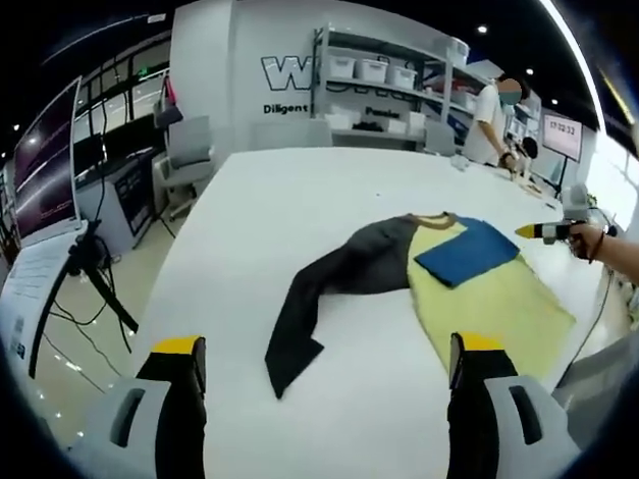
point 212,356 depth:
20 centimeters
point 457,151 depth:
221 centimeters
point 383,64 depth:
160 centimeters
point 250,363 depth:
20 centimeters
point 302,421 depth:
15 centimeters
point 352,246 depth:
36 centimeters
